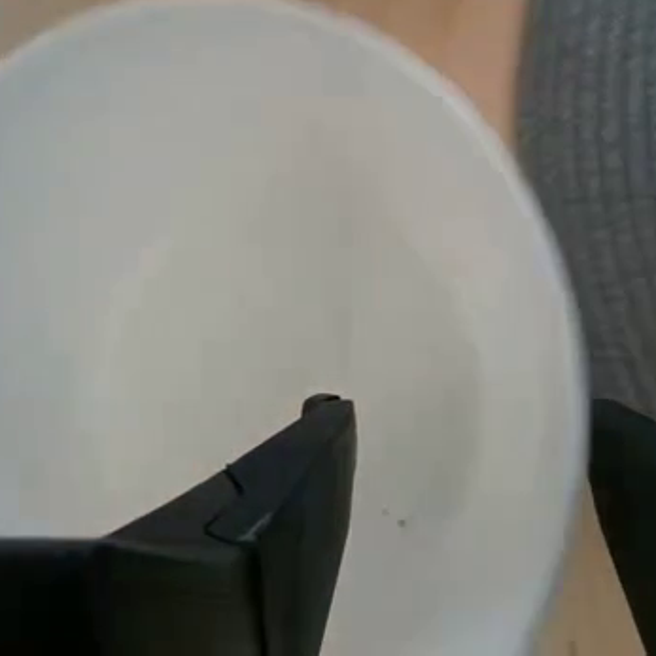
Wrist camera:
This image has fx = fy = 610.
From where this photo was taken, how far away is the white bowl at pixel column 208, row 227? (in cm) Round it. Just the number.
16

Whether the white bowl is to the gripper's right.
Nope.

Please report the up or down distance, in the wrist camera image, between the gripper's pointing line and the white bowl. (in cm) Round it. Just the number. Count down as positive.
-2

